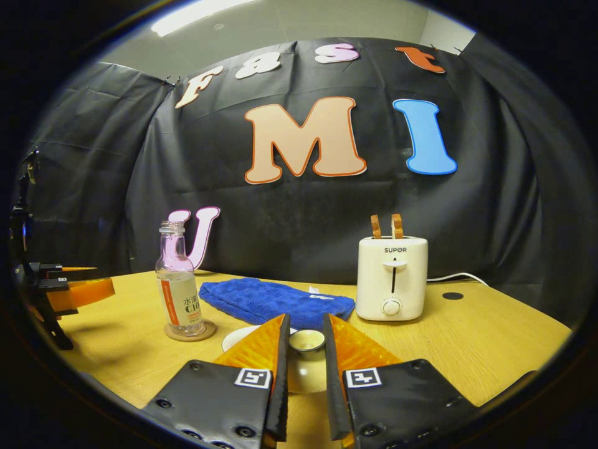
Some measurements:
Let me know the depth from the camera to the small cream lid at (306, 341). Around 11 cm
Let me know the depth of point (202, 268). Around 76 cm
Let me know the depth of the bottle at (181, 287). Around 24 cm
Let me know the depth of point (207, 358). Around 19 cm
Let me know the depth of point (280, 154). Around 61 cm
